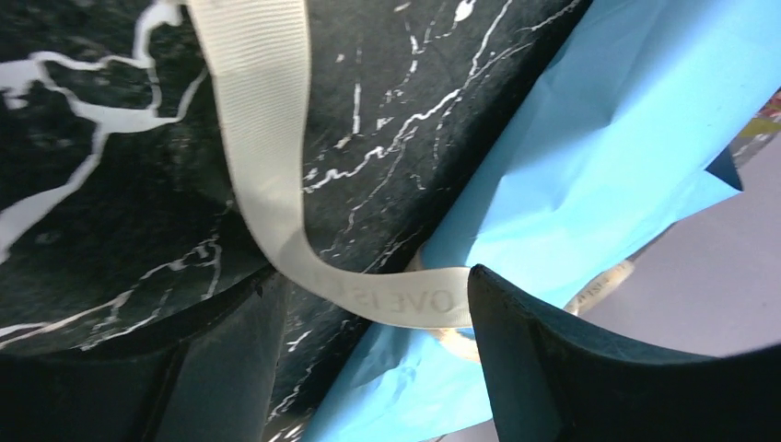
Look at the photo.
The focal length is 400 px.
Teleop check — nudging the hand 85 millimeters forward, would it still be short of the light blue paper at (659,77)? no
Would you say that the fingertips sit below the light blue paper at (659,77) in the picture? Yes.
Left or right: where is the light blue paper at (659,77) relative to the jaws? Right, I think.
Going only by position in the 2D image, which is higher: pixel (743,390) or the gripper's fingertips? In the 2D image, the gripper's fingertips appear higher than pixel (743,390).
